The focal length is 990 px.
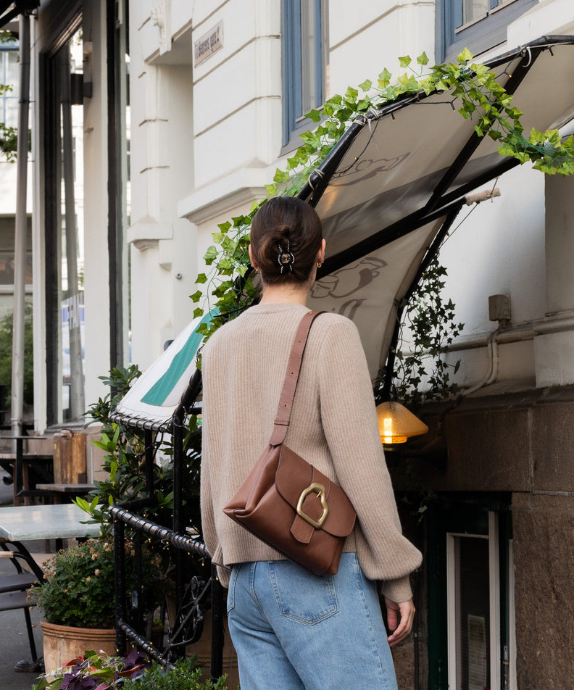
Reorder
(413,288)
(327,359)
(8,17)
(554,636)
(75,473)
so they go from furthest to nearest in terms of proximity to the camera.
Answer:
(8,17) → (75,473) → (413,288) → (554,636) → (327,359)

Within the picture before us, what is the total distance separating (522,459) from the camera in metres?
4.20

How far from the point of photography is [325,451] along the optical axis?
2455mm

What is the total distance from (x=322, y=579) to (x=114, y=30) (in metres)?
10.5

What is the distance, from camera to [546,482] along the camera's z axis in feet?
13.3

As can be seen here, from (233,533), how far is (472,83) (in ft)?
5.28

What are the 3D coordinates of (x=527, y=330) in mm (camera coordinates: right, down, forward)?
(1105, -68, 4575)

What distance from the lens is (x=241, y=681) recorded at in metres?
2.62

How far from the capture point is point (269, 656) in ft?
8.22

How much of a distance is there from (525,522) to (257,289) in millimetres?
1558

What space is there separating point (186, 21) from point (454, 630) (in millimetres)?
5725

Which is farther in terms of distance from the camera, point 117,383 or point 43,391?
point 43,391

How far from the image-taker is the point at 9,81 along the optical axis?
3215cm

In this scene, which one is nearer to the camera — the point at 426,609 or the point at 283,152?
the point at 426,609

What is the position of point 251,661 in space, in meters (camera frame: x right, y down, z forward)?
(-0.09, 0.81, 2.54)

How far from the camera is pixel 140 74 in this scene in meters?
9.84

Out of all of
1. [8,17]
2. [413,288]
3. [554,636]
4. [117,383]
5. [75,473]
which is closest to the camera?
[554,636]

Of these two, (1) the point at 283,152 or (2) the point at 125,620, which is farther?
(1) the point at 283,152

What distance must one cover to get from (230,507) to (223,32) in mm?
6105

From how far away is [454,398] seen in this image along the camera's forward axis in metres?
4.88

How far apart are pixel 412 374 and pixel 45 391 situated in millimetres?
10308

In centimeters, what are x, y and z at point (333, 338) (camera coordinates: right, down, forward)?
(11, -2, 243)

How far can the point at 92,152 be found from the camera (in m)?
12.4
